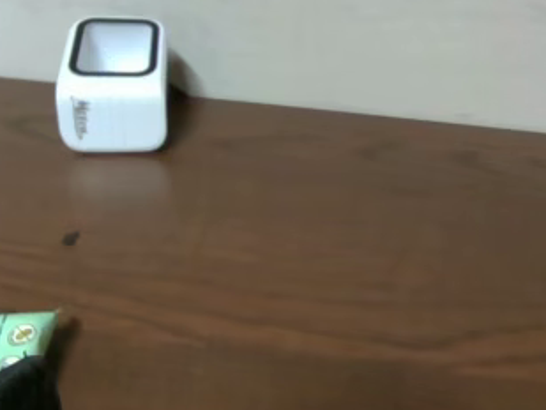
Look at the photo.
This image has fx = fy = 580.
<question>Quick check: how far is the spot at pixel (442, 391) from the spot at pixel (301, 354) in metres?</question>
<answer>0.079</answer>
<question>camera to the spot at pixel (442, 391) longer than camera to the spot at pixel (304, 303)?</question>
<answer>no</answer>
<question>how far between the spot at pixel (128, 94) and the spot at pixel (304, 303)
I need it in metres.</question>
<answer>0.242</answer>
